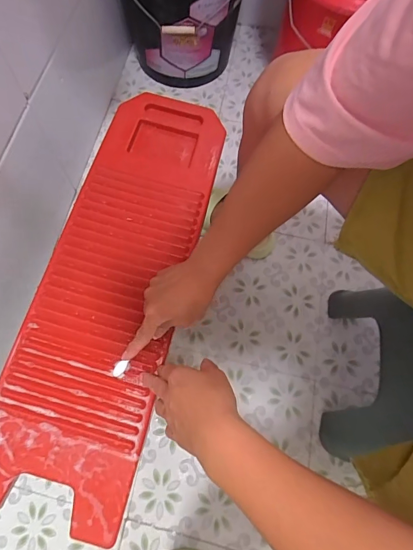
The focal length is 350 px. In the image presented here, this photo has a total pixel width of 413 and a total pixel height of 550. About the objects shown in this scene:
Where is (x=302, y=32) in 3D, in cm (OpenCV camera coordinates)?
(21.5, -55.5, 77.8)

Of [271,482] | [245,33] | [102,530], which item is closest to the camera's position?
[271,482]

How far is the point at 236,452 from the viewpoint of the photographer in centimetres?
29.1

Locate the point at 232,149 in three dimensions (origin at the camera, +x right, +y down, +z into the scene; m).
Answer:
(0.063, -0.333, 0.911)

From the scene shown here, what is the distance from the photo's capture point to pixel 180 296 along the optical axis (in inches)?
16.11

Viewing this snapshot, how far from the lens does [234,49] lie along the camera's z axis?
3.353 feet

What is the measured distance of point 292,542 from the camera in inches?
10.18

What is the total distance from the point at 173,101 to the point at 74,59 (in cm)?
48.5

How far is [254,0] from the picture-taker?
3.219ft

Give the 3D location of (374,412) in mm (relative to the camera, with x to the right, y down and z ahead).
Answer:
(256, 209, 610)

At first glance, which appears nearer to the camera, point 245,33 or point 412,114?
point 412,114

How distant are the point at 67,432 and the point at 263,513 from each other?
276 mm

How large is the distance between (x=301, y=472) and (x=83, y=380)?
0.286 meters

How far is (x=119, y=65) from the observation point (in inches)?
38.82

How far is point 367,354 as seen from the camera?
30.65 inches

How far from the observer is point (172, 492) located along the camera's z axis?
67.6cm

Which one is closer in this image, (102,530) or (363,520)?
(363,520)

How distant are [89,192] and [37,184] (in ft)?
1.001

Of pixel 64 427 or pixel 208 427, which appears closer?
pixel 208 427

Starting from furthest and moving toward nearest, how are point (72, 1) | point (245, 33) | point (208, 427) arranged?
point (245, 33), point (72, 1), point (208, 427)

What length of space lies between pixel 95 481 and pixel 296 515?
0.276 metres

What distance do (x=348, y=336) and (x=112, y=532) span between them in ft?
1.853

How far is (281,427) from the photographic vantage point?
2.388ft
